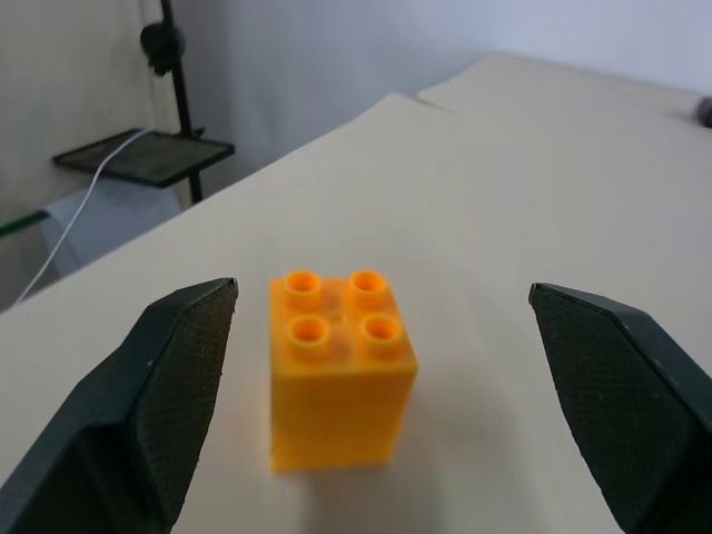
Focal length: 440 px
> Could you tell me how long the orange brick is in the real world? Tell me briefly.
Measured along its longest side, the orange brick is about 5.2 centimetres.
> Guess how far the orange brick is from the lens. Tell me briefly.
The z-distance from the camera to the orange brick is 9.8 centimetres.
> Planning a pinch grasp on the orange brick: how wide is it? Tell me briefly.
The real width of the orange brick is roughly 3.3 centimetres.
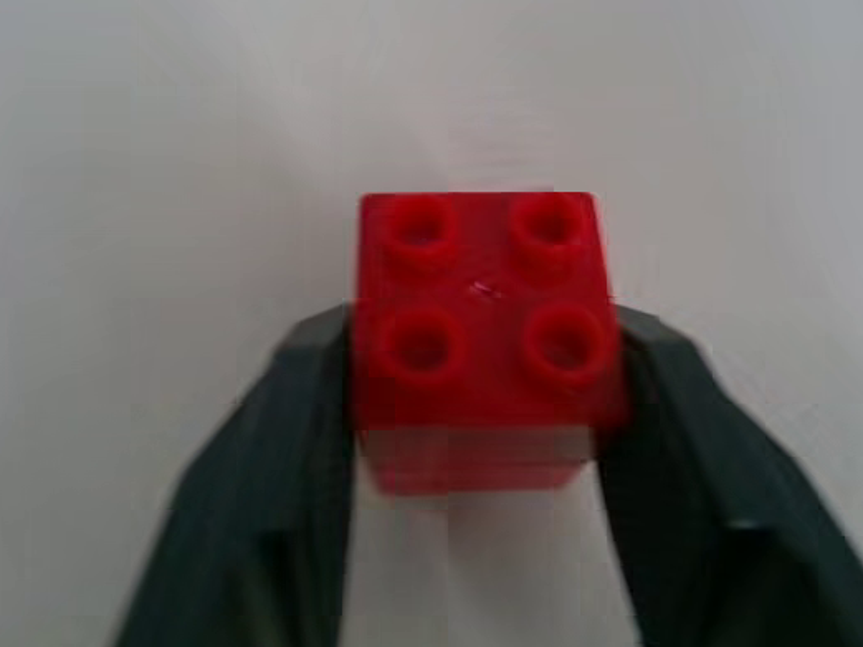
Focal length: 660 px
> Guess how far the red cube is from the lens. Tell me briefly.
The z-distance from the camera to the red cube is 7.6 centimetres.
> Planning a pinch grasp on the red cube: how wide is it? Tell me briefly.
The real width of the red cube is roughly 3.1 centimetres.
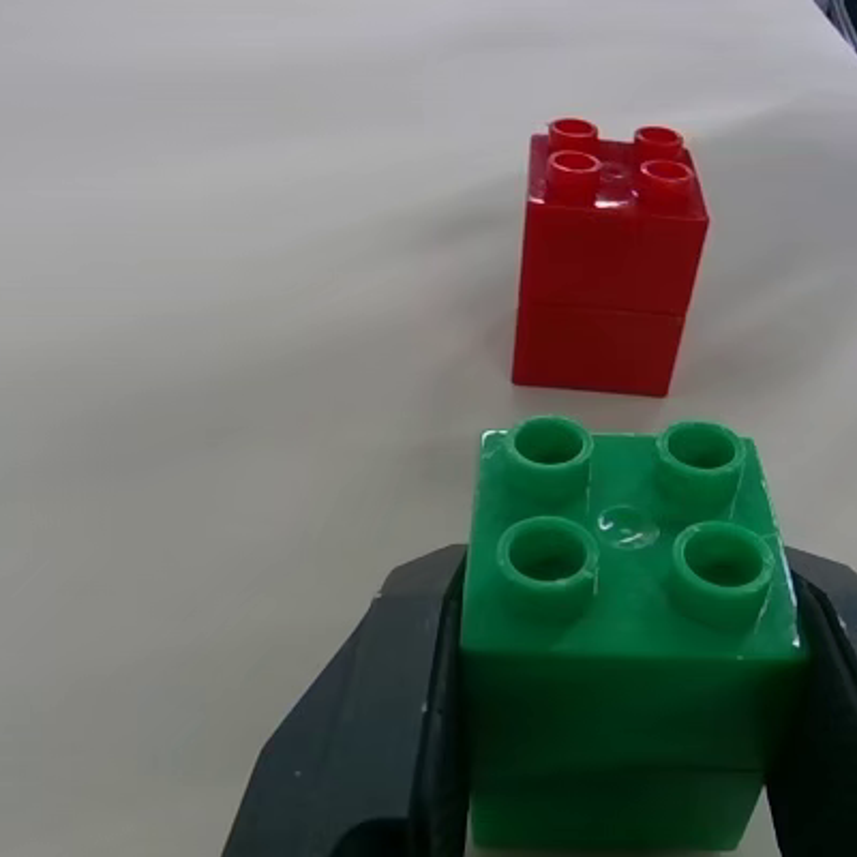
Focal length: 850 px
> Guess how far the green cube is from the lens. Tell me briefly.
The z-distance from the camera to the green cube is 7.5 centimetres.
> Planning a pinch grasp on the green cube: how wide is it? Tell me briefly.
The real width of the green cube is roughly 3.0 centimetres.
